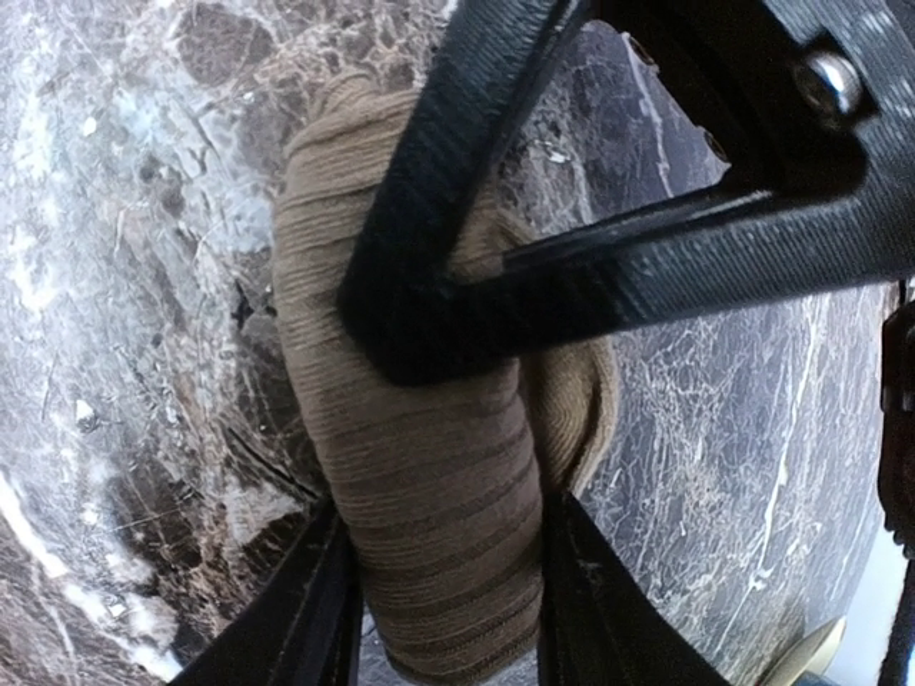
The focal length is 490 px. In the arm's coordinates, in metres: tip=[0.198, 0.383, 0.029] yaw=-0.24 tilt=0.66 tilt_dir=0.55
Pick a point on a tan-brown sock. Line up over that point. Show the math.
Tan-brown sock: pixel (431, 468)
Going straight down, the gripper lands at: (449, 519)
Gap right in the image ≈ -0.008 m
Gap up in the image ≈ 0.015 m
Image right, in the arm's axes = (cos(yaw), sin(yaw)) = (cos(-0.24), sin(-0.24)) = (0.971, -0.238)
Image up, in the arm's axes = (-sin(yaw), cos(yaw)) = (0.238, 0.971)
Move = gap right * image right + gap up * image up = -0.008 * (0.971, -0.238) + 0.015 * (0.238, 0.971) = (-0.004, 0.016) m
Goal = tip + move = (0.198, 0.383) + (-0.004, 0.016) = (0.194, 0.399) m
Length of the move = sqrt((-0.004)^2 + 0.016^2) = 0.016 m
Lined up to begin with (within 0.02 m)? 0.016 < 0.02, so yes
